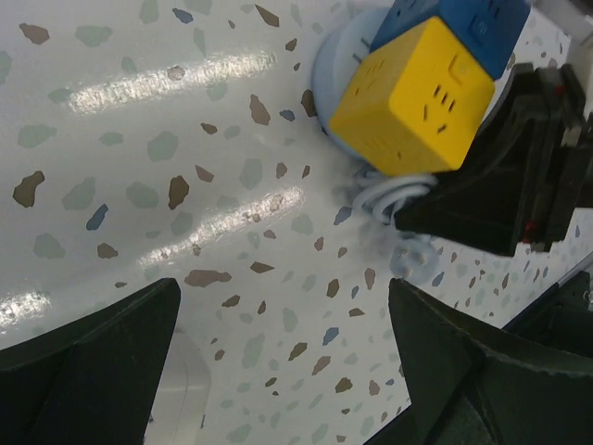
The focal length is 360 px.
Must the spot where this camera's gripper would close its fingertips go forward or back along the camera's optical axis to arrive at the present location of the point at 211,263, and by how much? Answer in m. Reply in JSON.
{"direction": "forward", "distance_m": 0.091}

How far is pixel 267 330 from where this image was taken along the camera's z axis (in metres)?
0.271

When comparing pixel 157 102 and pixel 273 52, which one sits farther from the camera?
pixel 273 52

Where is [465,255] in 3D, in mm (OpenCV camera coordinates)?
(174, 32, 384)

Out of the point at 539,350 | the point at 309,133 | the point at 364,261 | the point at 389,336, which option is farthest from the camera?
the point at 389,336

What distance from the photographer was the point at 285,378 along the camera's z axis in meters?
0.289

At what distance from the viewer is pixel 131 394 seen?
0.105 meters

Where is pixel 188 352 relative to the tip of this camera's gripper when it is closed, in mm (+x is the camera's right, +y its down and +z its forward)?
(-58, 49, 60)

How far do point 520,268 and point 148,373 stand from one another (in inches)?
18.25

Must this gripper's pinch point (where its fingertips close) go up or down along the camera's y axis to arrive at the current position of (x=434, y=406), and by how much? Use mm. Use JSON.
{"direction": "down", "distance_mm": 26}

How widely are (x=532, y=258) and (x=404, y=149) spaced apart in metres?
0.365

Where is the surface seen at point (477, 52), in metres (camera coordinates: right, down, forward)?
(0.091, -0.090, 0.187)

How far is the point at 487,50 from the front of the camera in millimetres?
190

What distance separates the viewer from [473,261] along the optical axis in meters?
0.393

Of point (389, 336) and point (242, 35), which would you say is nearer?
point (242, 35)

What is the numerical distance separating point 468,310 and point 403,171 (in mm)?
256

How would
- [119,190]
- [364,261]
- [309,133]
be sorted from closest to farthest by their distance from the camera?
1. [119,190]
2. [309,133]
3. [364,261]

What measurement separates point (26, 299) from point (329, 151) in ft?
0.682

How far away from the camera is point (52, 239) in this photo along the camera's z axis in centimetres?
19.0

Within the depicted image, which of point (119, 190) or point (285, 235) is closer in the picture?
point (119, 190)

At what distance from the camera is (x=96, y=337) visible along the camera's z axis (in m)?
0.087

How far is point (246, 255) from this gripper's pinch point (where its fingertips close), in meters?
0.107

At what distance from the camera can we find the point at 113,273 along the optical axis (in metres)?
0.209

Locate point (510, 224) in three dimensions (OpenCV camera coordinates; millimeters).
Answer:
(124, 0, 214)

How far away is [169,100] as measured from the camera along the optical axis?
0.680 ft

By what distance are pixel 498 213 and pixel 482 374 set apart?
0.168 meters

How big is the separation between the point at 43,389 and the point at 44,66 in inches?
6.73
